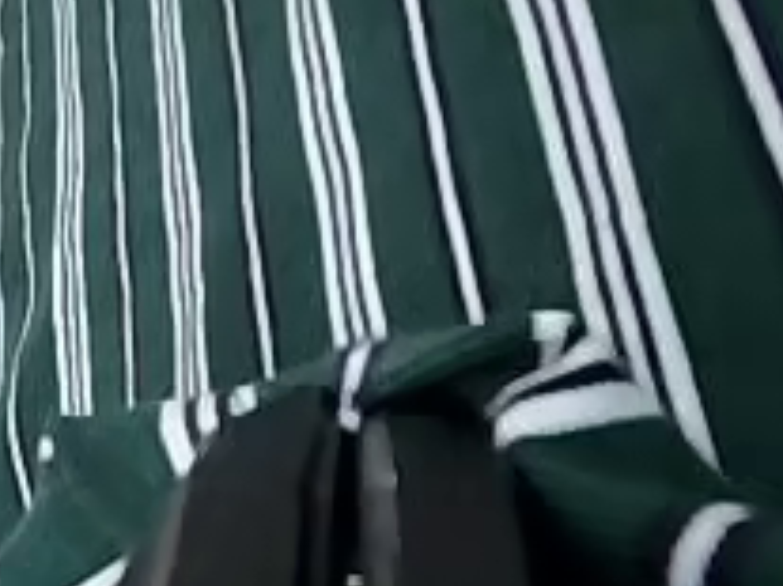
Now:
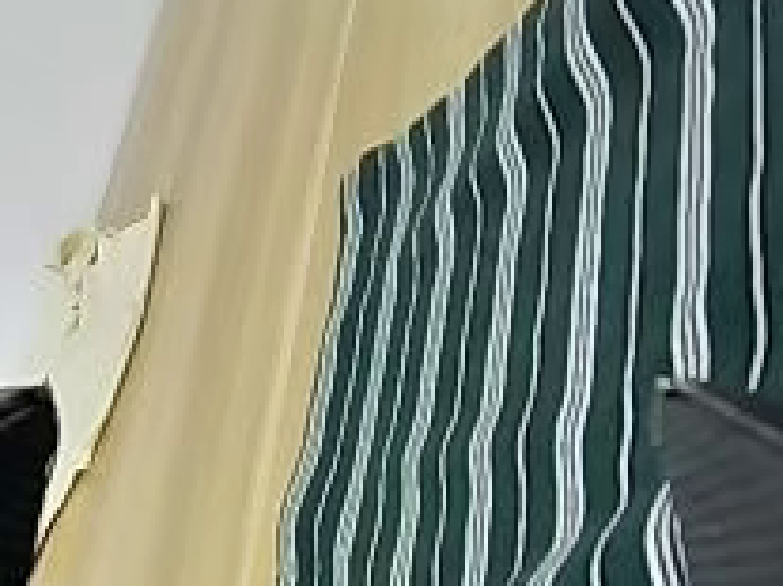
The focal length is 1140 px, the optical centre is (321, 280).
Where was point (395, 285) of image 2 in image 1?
out of view
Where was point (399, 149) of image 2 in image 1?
out of view
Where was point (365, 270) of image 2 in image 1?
out of view
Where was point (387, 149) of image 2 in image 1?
out of view
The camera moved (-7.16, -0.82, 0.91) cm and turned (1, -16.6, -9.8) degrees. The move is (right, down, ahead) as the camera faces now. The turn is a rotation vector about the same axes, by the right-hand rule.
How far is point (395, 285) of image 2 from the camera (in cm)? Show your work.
Same point in image 1: out of view, so can't triangulate
Depth ≈ 36.5 cm
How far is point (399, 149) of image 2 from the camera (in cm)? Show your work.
Same point in image 1: out of view, so can't triangulate
Depth ≈ 39.1 cm
